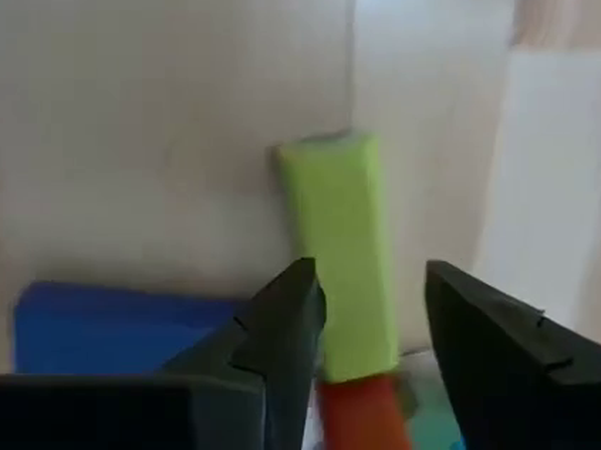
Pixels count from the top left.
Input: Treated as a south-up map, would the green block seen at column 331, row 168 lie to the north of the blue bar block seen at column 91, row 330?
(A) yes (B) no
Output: (B) no
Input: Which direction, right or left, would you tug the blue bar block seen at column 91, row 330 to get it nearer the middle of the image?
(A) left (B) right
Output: (B) right
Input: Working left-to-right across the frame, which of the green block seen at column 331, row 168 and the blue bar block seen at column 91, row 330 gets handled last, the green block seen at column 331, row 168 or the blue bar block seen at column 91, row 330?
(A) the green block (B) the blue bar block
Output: (A) the green block
